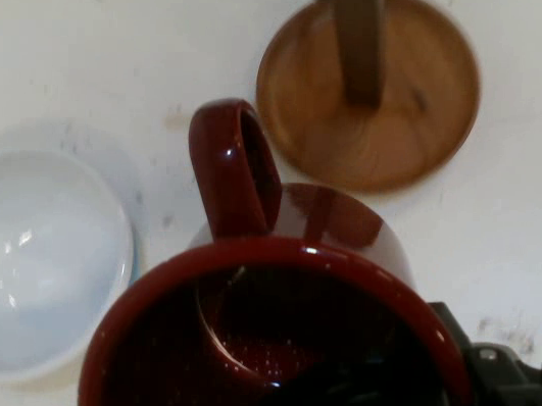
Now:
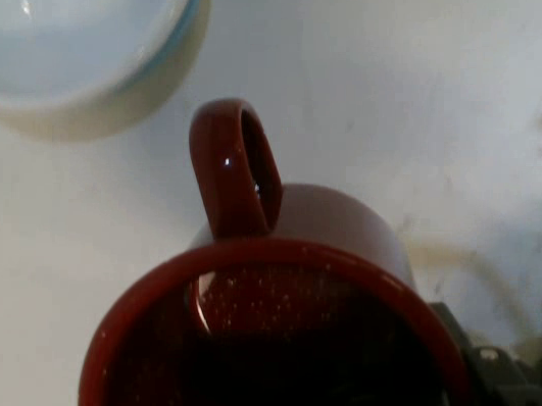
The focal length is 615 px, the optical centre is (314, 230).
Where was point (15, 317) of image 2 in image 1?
out of view
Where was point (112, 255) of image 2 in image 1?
out of view
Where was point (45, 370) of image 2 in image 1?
out of view
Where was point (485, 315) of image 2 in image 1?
out of view
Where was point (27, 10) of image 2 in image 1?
[12, 300]
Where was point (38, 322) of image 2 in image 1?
out of view
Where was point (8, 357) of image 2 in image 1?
out of view
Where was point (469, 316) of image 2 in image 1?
out of view
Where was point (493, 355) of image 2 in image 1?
on the gripper
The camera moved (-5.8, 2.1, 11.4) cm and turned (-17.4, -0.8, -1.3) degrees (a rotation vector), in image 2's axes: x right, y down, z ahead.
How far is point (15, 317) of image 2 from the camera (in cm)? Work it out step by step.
In image 1: out of view, so can't triangulate
Depth ≈ 32.6 cm
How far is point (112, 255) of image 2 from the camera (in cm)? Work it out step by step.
In image 1: out of view, so can't triangulate
Depth ≈ 31.5 cm
